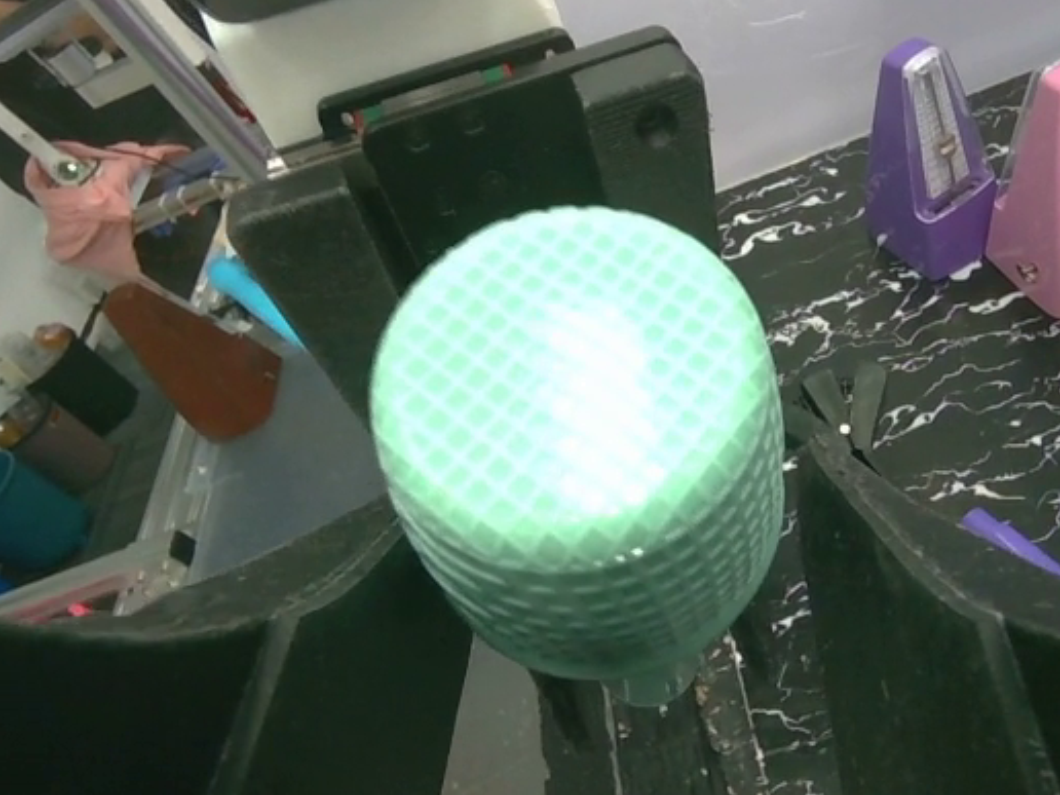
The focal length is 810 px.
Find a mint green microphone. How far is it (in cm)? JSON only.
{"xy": [580, 428], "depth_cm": 6.9}
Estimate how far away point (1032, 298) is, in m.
0.687
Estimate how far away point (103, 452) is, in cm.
225.0
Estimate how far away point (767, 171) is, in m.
0.921
